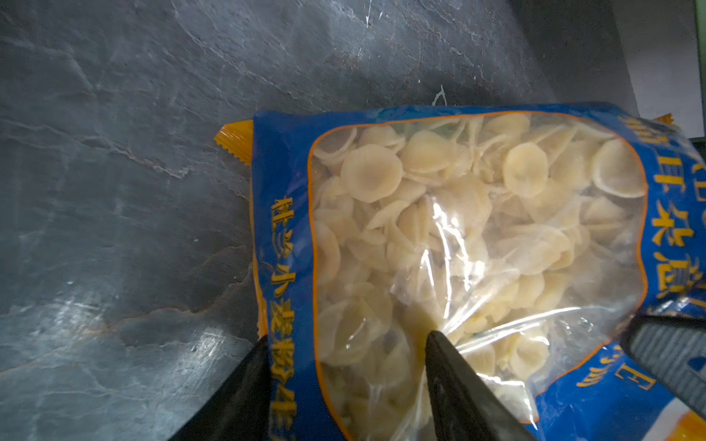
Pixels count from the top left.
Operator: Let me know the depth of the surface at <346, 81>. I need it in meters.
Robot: 0.152 m
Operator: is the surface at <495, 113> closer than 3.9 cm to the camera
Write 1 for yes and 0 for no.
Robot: 0
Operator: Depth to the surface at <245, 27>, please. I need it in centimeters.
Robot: 12.1 cm
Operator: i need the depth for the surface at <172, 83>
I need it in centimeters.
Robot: 10.8 cm
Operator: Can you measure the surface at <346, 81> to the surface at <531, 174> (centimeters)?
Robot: 11.2 cm
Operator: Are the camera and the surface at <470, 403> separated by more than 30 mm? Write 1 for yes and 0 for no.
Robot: 1
